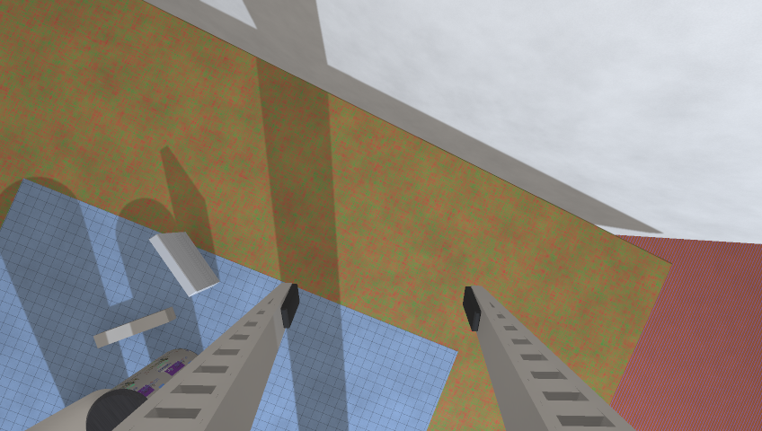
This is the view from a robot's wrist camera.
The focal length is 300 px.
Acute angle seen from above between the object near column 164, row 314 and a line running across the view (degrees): 20
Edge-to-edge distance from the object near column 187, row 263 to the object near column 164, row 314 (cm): 6
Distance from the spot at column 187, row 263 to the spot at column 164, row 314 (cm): 9
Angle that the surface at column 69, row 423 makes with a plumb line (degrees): 3
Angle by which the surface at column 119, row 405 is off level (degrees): 0
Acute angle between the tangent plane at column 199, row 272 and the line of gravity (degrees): 0
